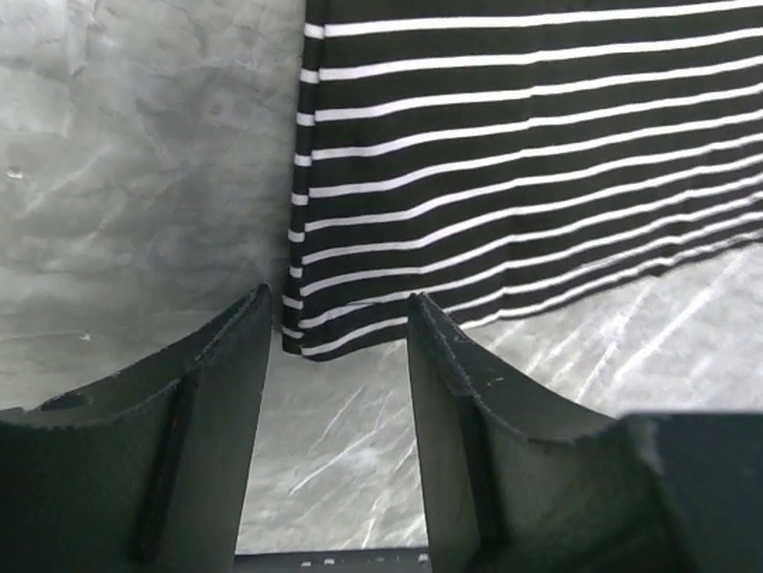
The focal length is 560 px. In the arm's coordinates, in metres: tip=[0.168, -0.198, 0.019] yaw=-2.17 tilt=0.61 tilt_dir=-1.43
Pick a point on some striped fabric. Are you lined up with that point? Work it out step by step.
Striped fabric: pixel (557, 92)
Going straight down, the gripper lands at: (322, 283)
Gap right in the picture: about 0.075 m
Gap up in the picture: about 0.048 m
Picture right, in the arm's axes = (cos(yaw), sin(yaw)) = (cos(-2.17), sin(-2.17)) = (-0.564, -0.826)
Picture up, in the arm's axes = (-sin(yaw), cos(yaw)) = (0.826, -0.564)
Move = gap right * picture right + gap up * picture up = 0.075 * (-0.564, -0.826) + 0.048 * (0.826, -0.564) = (-0.003, -0.089) m
Target = tip + move = (0.168, -0.198) + (-0.003, -0.089) = (0.165, -0.287) m
Length of the move = sqrt((-0.003)^2 + (-0.089)^2) = 0.089 m
Lined up (within 0.02 m)? 0.089 >= 0.02, so no
